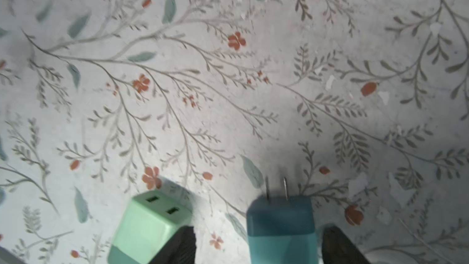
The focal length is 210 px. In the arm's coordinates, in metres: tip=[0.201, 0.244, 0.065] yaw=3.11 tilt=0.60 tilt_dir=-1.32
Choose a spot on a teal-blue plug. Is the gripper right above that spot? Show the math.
Teal-blue plug: at (283, 244)
Where the gripper would land: (273, 218)
Gap right in the picture ≈ 0.006 m
Gap up in the picture ≈ -0.014 m
Picture right, in the arm's axes = (cos(yaw), sin(yaw)) = (cos(3.11), sin(3.11)) = (-1.000, 0.032)
Picture up, in the arm's axes = (-sin(yaw), cos(yaw)) = (-0.032, -1.000)
Move = gap right · picture right + gap up · picture up = 0.006 · (-1.000, 0.032) + (-0.014) · (-0.032, -1.000) = (-0.006, 0.014) m
Target = tip + move = (0.201, 0.244) + (-0.006, 0.014) = (0.195, 0.258) m
Distance to move = √((-0.006)² + 0.014²) = 0.015 m
Lined up (within 0.02 m)? 0.015 < 0.02, so yes
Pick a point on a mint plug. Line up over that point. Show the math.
Mint plug: at (148, 230)
Where the gripper would land: (273, 218)
Gap right in the picture ≈ -0.085 m
Gap up in the picture ≈ -0.015 m
Picture right, in the arm's axes = (cos(yaw), sin(yaw)) = (cos(3.11), sin(3.11)) = (-1.000, 0.032)
Picture up, in the arm's axes = (-sin(yaw), cos(yaw)) = (-0.032, -1.000)
Move = gap right · picture right + gap up · picture up = -0.085 · (-1.000, 0.032) + (-0.015) · (-0.032, -1.000) = (0.085, 0.012) m
Target = tip + move = (0.201, 0.244) + (0.085, 0.012) = (0.286, 0.256) m
Distance to move = √(0.085² + 0.012²) = 0.086 m
Lined up to begin with (within 0.02 m)? 0.086 ≥ 0.02, so no
